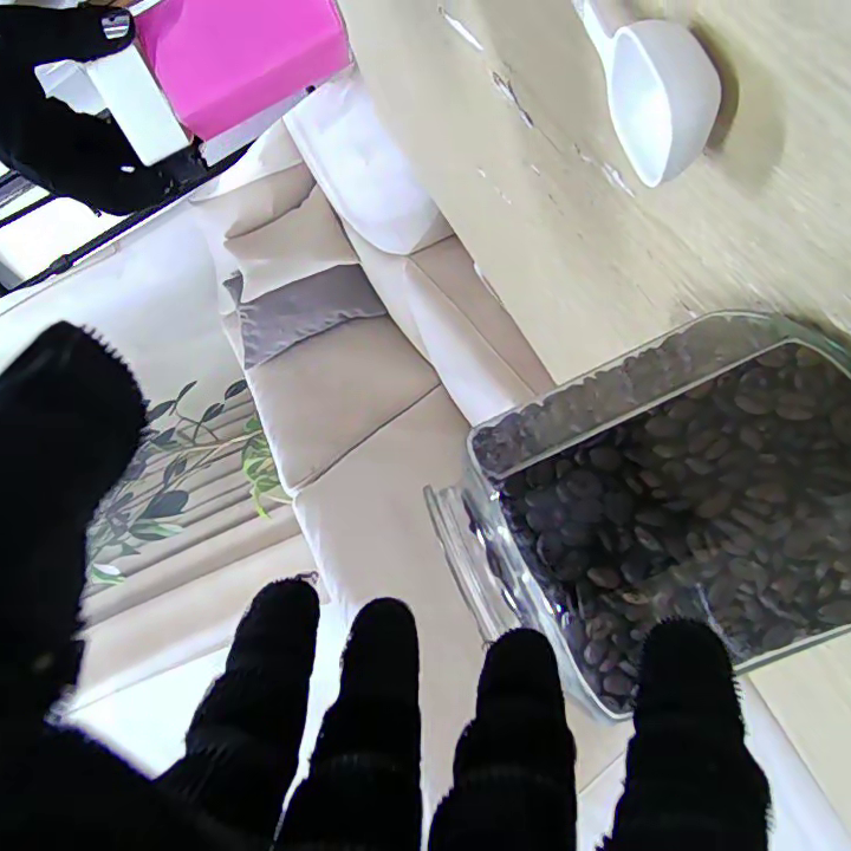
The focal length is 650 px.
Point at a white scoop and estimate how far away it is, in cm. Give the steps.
Location: (662, 102)
Edge pixels: (607, 97), (714, 65)
Size in pixels = sqrt((714 - 607)**2 + (97 - 65)**2) = 112 px
Actual size ~ 3.6 cm
Depth = focal length * actual size / size in pixels = 650 * 3.6 / 112 = 20.9 cm
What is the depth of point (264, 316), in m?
0.883
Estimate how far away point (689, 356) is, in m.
0.220
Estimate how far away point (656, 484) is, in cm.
19.5
